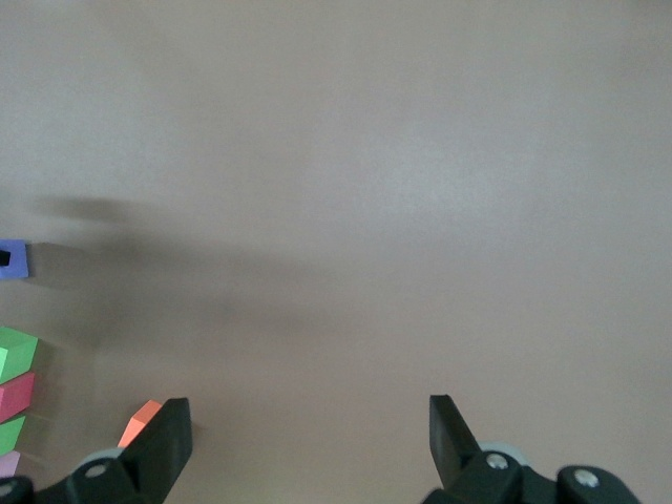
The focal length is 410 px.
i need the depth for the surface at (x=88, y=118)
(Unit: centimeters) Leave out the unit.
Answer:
63.5
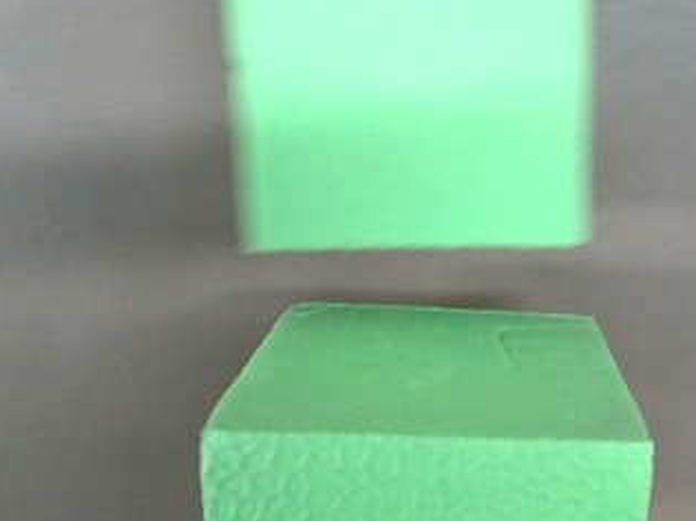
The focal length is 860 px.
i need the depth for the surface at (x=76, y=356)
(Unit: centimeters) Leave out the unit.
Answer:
23.5
